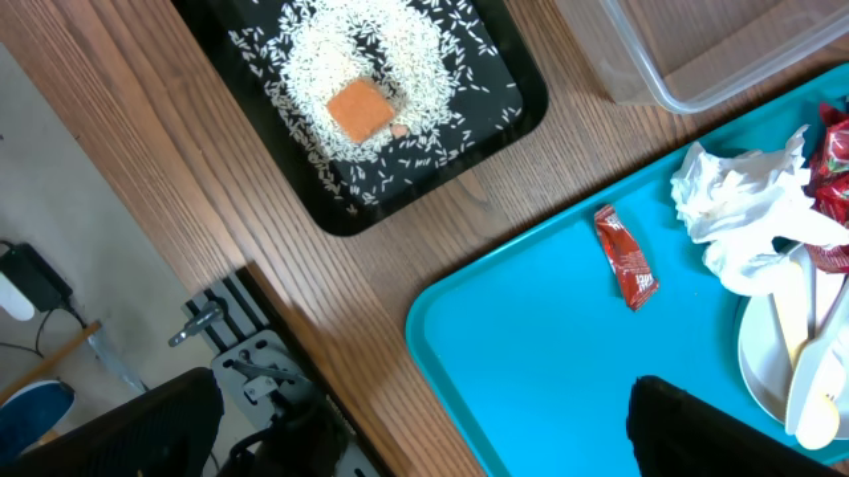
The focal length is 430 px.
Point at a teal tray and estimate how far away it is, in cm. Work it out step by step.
Location: (532, 345)
Endpoints: (447, 411), (738, 300)
Size in pixels = sqrt((738 - 447)^2 + (411 - 300)^2) = 311 px
Physical size: about 25.6 cm
Distance from the camera = focal length * physical size / size in pixels = 430 * 25.6 / 311 = 35.4 cm
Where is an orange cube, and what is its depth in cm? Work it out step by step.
Location: (361, 110)
Endpoints: (345, 89), (378, 131)
Size in pixels = sqrt((378 - 345)^2 + (131 - 89)^2) = 53 px
Physical size: about 3.8 cm
Distance from the camera = focal length * physical size / size in pixels = 430 * 3.8 / 53 = 30.8 cm
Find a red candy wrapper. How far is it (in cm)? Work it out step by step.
Location: (638, 284)
Endpoints: (611, 263), (640, 247)
Size in pixels = sqrt((640 - 611)^2 + (263 - 247)^2) = 33 px
Physical size: about 2.4 cm
Distance from the camera = focal length * physical size / size in pixels = 430 * 2.4 / 33 = 31.3 cm
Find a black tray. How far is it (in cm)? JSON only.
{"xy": [525, 100], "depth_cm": 32.1}
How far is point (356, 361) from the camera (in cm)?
38.4
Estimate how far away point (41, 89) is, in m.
0.342
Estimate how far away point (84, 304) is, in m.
1.285
